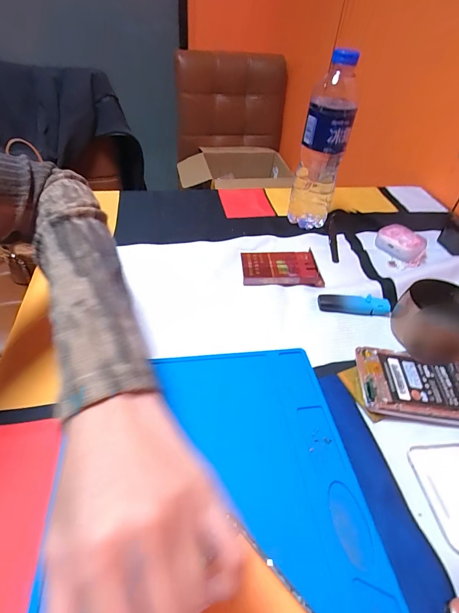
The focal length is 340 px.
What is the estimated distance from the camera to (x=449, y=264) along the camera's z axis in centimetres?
48.6

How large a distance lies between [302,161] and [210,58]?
0.89 m

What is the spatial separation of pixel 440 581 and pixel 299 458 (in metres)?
0.12

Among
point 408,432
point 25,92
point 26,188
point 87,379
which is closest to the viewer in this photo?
point 87,379

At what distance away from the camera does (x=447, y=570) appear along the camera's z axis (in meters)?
0.23

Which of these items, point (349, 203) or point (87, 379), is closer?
point (87, 379)

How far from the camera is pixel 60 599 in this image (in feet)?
0.46

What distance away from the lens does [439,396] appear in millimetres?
324

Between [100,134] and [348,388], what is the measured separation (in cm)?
91.9

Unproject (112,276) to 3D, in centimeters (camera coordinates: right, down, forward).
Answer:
(-8.4, -2.1, 24.7)

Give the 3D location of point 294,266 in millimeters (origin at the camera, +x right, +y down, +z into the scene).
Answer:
(86, -53, 455)

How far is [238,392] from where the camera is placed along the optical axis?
0.33 m

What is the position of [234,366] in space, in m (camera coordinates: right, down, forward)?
(0.005, 0.060, 0.345)

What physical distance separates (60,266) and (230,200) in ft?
1.36

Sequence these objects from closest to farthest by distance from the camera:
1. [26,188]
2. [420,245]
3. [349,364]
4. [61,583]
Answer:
[61,583]
[26,188]
[349,364]
[420,245]

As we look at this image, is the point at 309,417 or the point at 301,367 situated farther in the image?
the point at 301,367

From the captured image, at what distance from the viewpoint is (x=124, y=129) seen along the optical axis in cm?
91.3

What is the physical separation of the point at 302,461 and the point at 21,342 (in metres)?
0.30

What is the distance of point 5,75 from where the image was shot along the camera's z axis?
801 millimetres

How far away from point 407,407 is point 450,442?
1.75 inches

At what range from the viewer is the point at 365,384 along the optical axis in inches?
12.78

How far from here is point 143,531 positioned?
13.0 centimetres

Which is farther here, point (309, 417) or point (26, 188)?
point (309, 417)
